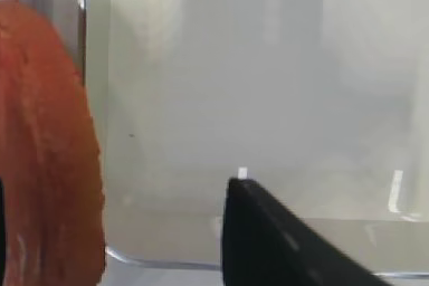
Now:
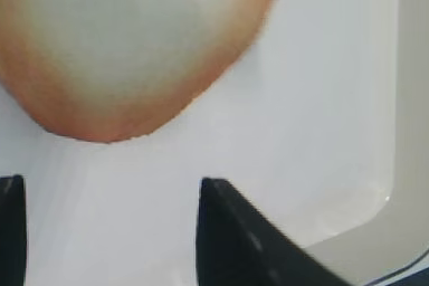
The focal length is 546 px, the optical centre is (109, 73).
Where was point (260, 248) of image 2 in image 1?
on the gripper
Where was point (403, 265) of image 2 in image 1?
out of view
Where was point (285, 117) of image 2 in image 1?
out of view
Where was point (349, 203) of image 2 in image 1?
out of view
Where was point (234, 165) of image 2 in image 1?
out of view
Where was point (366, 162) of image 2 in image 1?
out of view
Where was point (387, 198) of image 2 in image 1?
out of view
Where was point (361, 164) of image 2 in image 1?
out of view
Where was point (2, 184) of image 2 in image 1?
on the gripper
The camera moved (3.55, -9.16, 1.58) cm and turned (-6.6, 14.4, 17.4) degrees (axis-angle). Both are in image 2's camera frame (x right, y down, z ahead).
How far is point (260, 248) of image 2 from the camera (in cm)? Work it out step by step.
Match in image 1: it moves with the camera, so can't triangulate
Depth by eye ≈ 8.6 cm
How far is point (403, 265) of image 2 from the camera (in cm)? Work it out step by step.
Match in image 1: out of view, so can't triangulate
Depth by eye ≈ 24.2 cm
